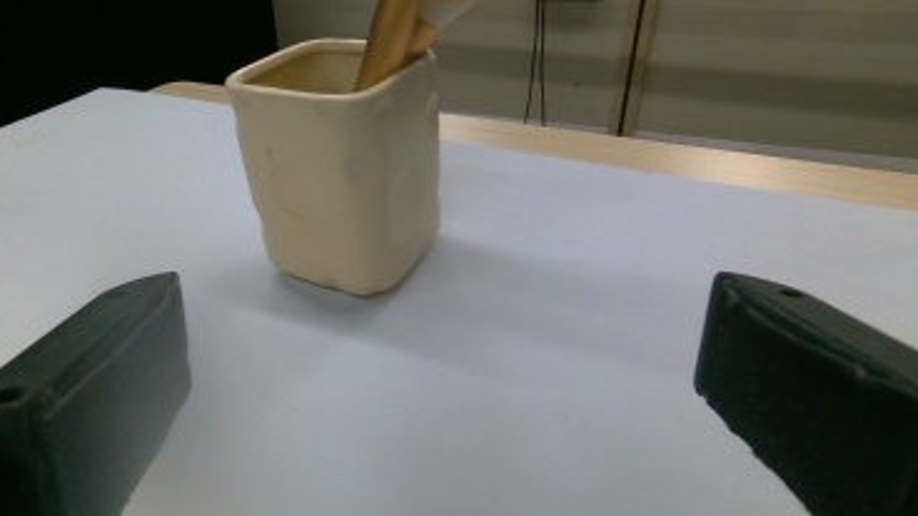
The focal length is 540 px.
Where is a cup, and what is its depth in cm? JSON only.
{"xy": [340, 165], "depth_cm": 23.2}
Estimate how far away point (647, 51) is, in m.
1.324
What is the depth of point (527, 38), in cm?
141.4
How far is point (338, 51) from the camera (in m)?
0.292
